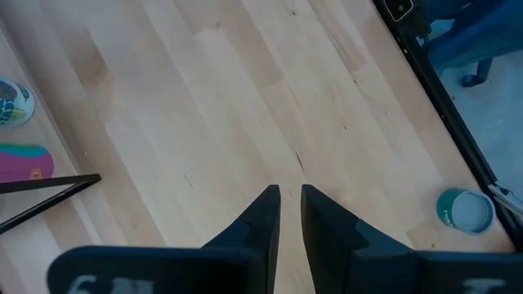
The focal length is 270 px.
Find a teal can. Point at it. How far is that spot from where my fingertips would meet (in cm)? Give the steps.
Where the fingertips would meet: at (288, 196), depth ~ 11.0 cm
Teal can: at (466, 211), depth ~ 38.4 cm
Ahead = object depth - fingertip depth = 38.4 - 11.0 = 27.4 cm
Right of the fingertips ~ 28.7 cm
Down from the fingertips ~ 7.1 cm
Straight-line distance = sqrt(ahead**2 + right**2 + down**2) = sqrt(27.4**2 + 28.7**2 + 7.1**2) = 40.3 cm
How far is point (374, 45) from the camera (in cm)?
42.6
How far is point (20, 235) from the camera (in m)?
0.39
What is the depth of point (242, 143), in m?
0.41
